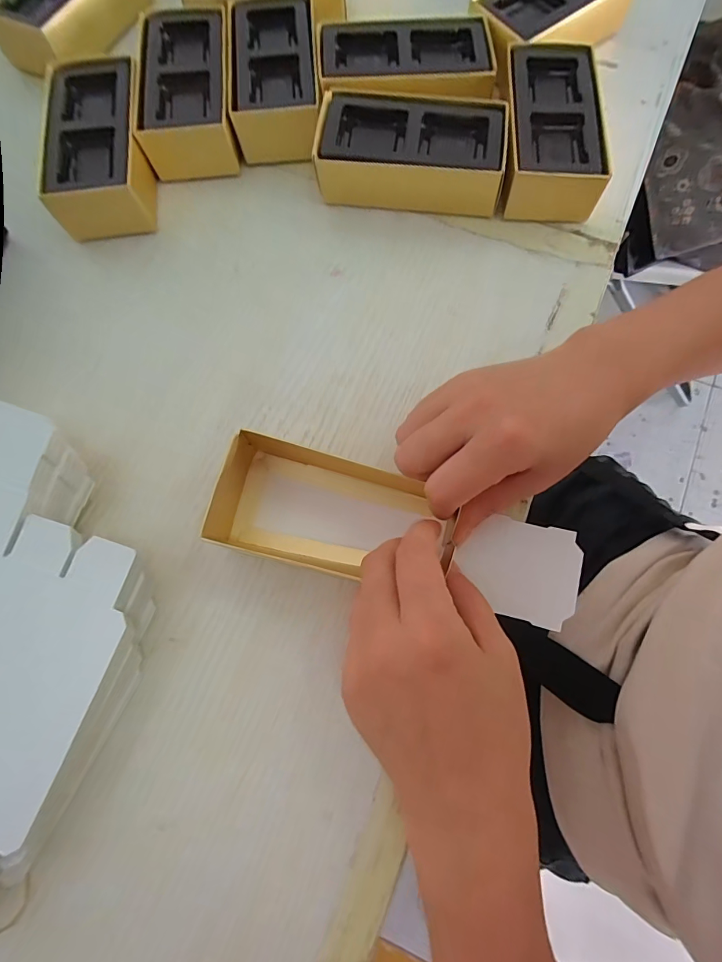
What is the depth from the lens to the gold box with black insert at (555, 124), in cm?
27.6
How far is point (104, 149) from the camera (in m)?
0.262
